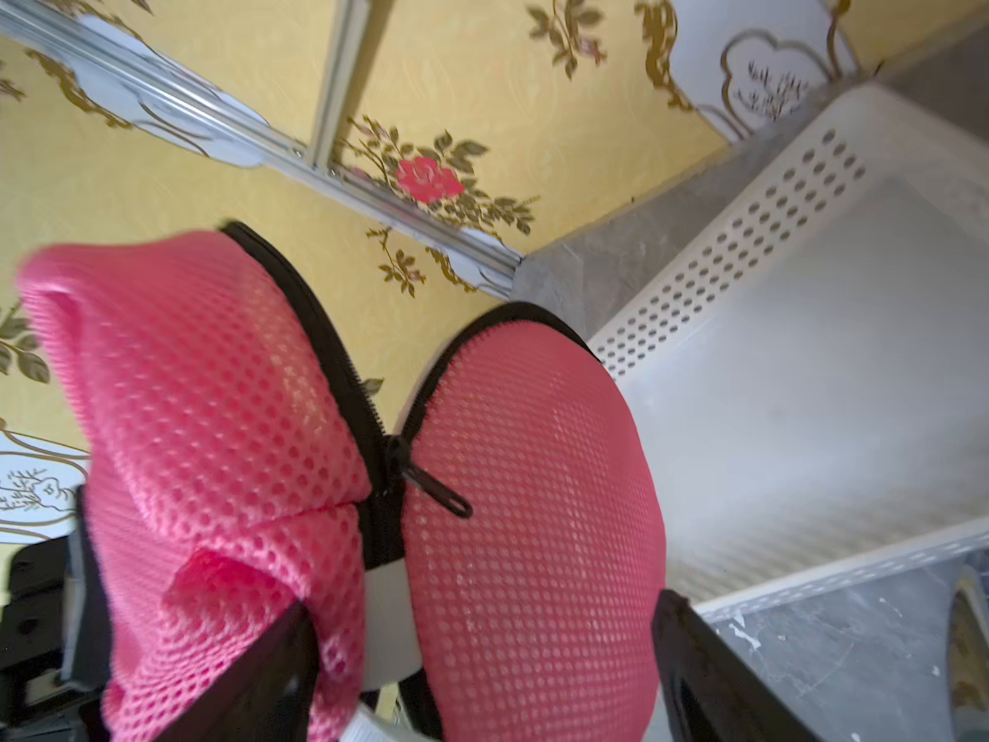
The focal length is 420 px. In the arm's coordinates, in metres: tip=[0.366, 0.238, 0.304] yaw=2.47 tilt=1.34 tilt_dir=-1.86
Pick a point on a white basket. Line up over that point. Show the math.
White basket: pixel (834, 362)
Spot straight below the gripper: (951, 679)
Gap right in the image ≈ 0.029 m (measured parallel to the ground, though from here the point appears left of the landing spot)
Gap up in the image ≈ 0.180 m
Image right, in the arm's axes = (cos(yaw), sin(yaw)) = (cos(2.47), sin(2.47)) = (-0.783, 0.622)
Image up, in the arm's axes = (-sin(yaw), cos(yaw)) = (-0.622, -0.783)
Move = gap right × image right + gap up × image up = 0.029 × (-0.783, 0.622) + 0.180 × (-0.622, -0.783) = (-0.135, -0.123) m
Goal = tip + move = (0.366, 0.238) + (-0.135, -0.123) = (0.231, 0.115) m
Length of the move = √((-0.135)² + (-0.123)²) = 0.183 m
Already lined up (within 0.02 m)? 0.183 ≥ 0.02, so no
